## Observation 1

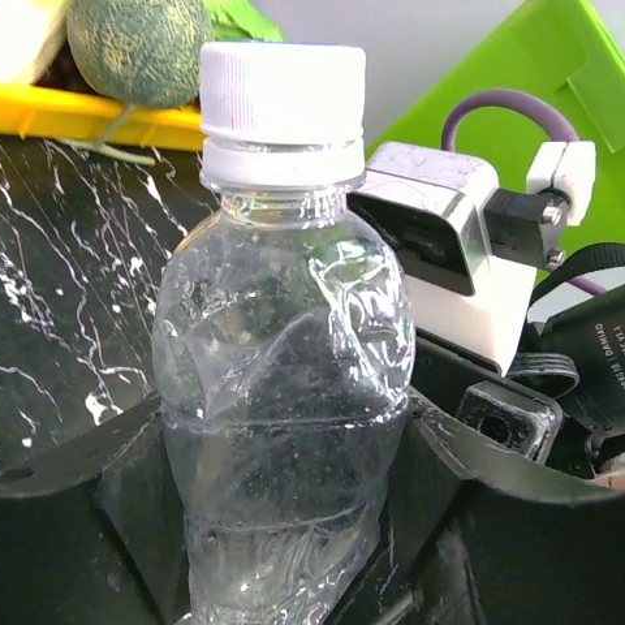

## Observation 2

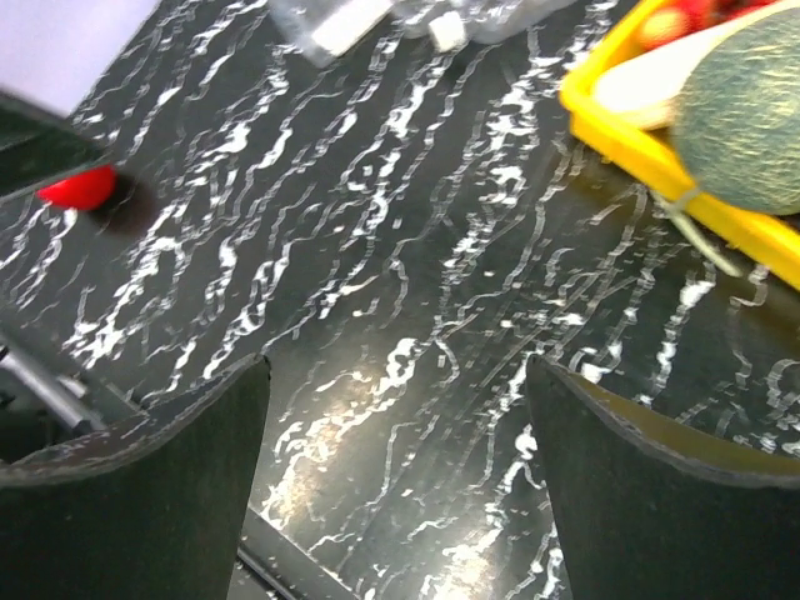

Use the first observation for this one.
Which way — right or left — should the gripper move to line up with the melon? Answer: left
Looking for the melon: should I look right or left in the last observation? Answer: right
